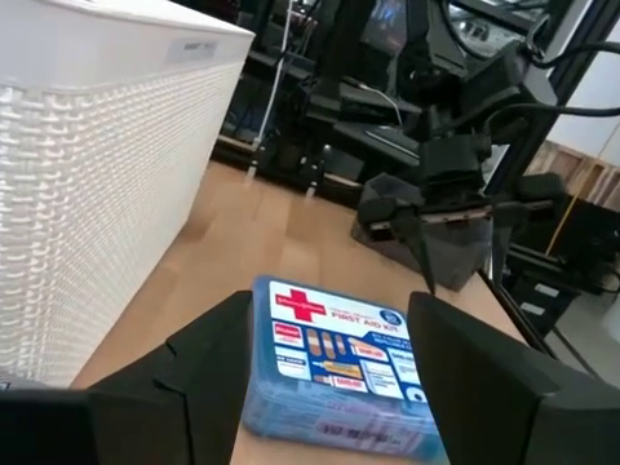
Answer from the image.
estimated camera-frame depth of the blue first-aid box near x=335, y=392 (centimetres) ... 28.1
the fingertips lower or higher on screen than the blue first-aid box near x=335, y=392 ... higher
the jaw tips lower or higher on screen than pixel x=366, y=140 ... lower
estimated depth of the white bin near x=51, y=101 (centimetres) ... 12.2
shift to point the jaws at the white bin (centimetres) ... left: 8.0 / up: 5.1
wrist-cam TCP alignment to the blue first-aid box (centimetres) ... right: 2.0 / down: 13.8
